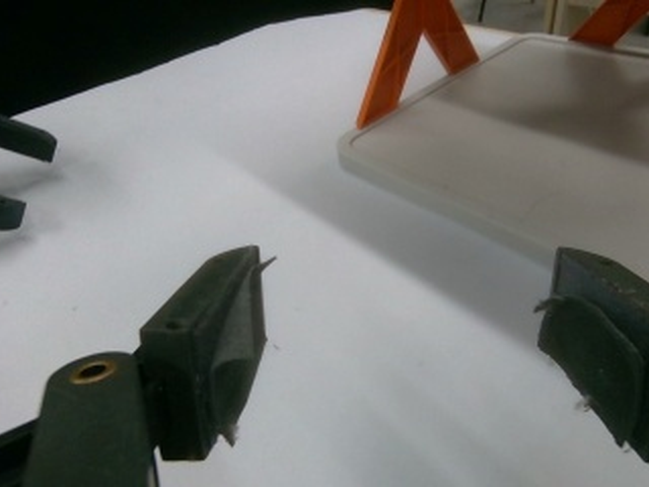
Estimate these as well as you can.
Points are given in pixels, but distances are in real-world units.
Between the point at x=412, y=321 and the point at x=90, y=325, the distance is 0.17 m.
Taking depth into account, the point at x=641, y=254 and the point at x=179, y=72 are 0.48 m apart.
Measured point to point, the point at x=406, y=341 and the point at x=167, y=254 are 0.16 m apart.
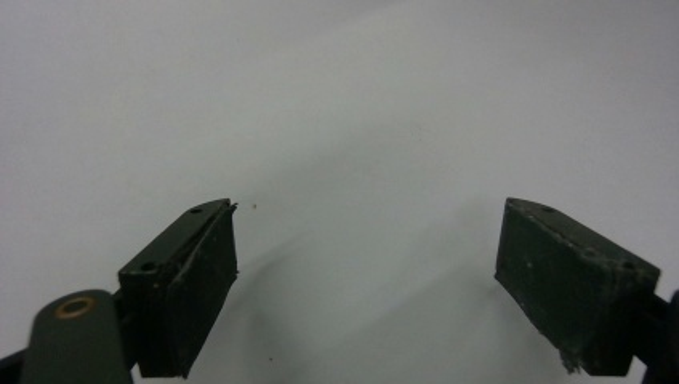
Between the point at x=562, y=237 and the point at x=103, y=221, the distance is 0.14 m.
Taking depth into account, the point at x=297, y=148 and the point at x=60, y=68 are 0.13 m apart.
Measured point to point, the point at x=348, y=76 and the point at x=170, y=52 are 0.09 m apart.
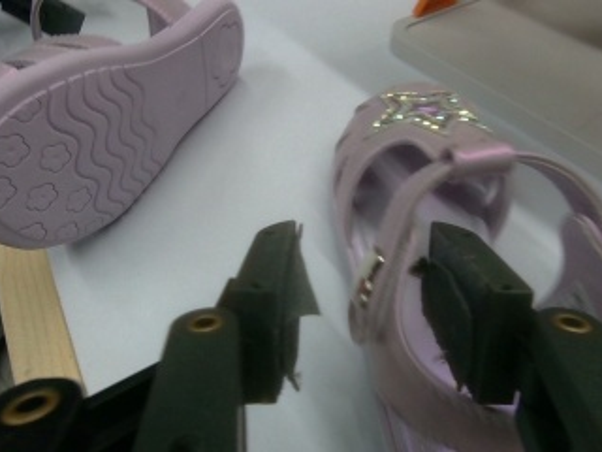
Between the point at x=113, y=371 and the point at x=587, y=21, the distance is 0.36 m.
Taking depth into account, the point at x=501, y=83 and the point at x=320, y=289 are 0.17 m apart.
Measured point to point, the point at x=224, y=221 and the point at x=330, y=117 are 0.09 m apart.
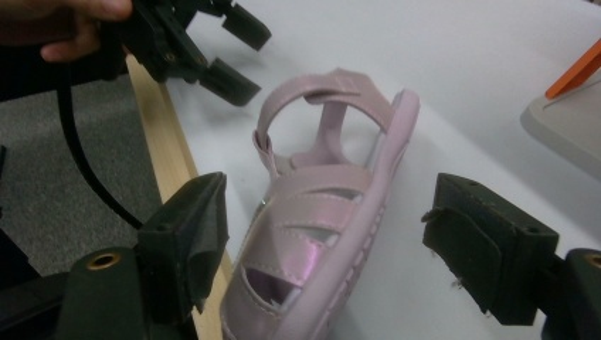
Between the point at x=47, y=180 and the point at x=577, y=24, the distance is 1.38 m.
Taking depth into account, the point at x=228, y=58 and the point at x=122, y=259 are 0.28 m apart.
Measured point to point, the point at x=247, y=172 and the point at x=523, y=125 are 0.21 m apart.
